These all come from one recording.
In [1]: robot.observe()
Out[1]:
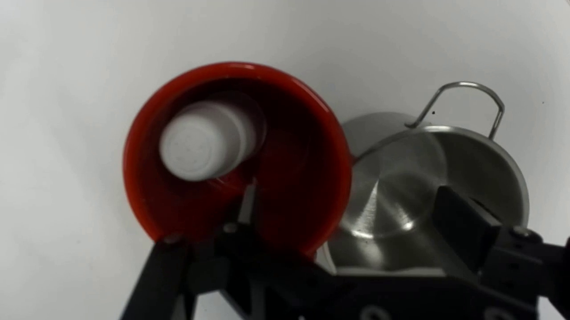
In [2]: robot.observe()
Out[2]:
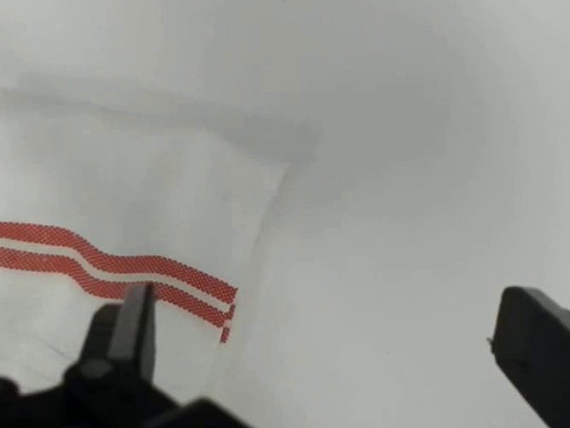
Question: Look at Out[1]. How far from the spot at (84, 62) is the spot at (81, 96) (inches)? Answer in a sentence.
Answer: The spot at (81, 96) and the spot at (84, 62) are 0.8 inches apart.

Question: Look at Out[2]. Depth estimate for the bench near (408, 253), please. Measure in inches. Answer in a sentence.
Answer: From the lens, the bench near (408, 253) is about 14.0 inches away.

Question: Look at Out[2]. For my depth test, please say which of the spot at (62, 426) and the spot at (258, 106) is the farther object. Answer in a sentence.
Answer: Between the spot at (62, 426) and the spot at (258, 106), the one lying at greater depth is the spot at (258, 106).

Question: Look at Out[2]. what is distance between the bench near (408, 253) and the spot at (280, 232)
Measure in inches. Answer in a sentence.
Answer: Measured point to point, the bench near (408, 253) and the spot at (280, 232) are 2.9 inches apart.

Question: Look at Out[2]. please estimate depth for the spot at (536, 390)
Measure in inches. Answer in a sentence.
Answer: The distance from the camera to the spot at (536, 390) comes out to 5.9 inches.

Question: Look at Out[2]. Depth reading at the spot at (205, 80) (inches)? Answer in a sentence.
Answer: The spot at (205, 80) sits 12.1 inches from the camera.

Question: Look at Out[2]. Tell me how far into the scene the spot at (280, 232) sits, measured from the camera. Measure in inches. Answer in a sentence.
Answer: The depth of the spot at (280, 232) is 13.4 inches.

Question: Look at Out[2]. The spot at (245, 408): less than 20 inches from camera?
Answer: yes

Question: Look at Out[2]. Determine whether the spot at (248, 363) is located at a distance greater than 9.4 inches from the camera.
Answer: yes

